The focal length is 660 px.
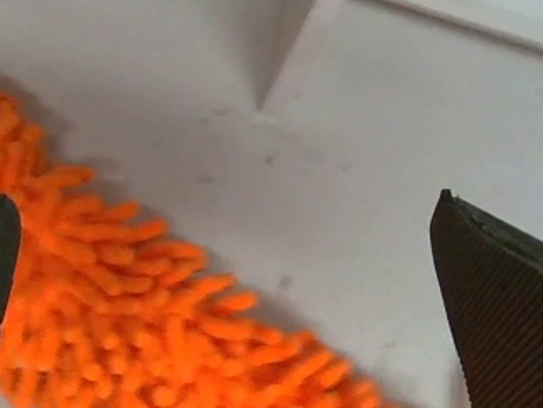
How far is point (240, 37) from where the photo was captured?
35.5 centimetres

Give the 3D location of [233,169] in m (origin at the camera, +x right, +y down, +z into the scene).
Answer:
(-0.019, -0.018, 0.330)

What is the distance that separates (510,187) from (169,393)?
0.705 ft

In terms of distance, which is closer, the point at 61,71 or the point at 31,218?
the point at 31,218

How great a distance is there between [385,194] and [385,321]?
0.064 meters

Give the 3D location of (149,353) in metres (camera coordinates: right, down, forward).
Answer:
(-0.046, 0.055, 0.252)

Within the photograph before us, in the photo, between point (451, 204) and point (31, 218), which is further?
point (31, 218)

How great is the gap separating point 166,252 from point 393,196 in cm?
13.2

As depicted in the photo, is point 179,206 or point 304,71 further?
point 179,206

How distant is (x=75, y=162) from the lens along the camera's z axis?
1.024ft

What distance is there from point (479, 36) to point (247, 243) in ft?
0.636

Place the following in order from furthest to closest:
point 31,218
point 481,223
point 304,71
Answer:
1. point 304,71
2. point 31,218
3. point 481,223

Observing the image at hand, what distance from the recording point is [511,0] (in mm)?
243

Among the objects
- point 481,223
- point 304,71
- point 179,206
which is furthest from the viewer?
point 179,206

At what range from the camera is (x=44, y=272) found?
258 mm

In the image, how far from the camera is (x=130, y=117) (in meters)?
0.326

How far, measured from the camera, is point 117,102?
0.327 m

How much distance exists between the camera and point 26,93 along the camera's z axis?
0.317 meters

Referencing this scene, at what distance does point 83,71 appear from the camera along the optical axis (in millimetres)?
328

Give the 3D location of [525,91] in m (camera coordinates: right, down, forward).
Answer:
(0.147, -0.065, 0.387)

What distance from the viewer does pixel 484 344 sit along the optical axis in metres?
0.122

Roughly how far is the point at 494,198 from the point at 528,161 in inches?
1.31

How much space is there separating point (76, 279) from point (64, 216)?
26mm
